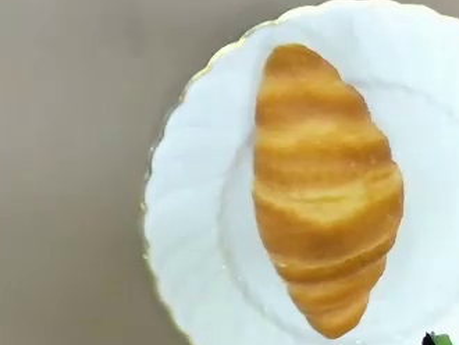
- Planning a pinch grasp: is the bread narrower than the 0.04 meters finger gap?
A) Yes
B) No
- B)
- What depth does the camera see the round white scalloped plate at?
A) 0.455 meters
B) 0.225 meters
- B)
